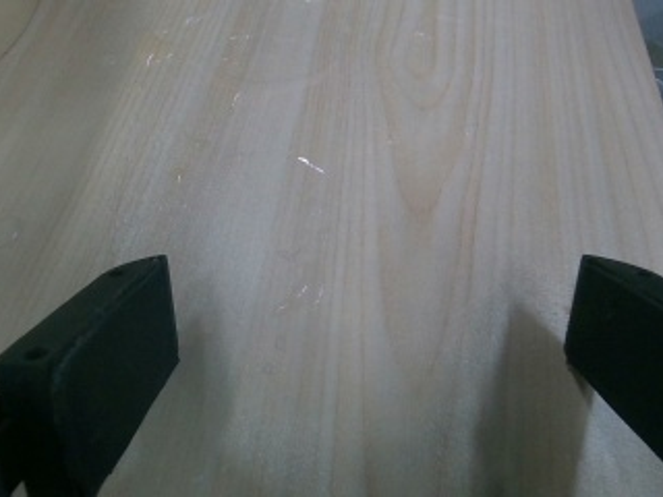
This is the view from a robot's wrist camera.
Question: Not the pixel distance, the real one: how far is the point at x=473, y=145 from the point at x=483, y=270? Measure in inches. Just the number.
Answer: 1.5

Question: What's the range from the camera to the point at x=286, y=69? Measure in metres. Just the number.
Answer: 0.141

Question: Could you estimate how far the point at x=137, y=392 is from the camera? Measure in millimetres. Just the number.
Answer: 72

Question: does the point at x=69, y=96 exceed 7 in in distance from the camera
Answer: No

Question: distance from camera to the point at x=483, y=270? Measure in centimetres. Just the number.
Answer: 10.9

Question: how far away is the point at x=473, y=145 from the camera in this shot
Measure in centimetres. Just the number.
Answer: 12.7

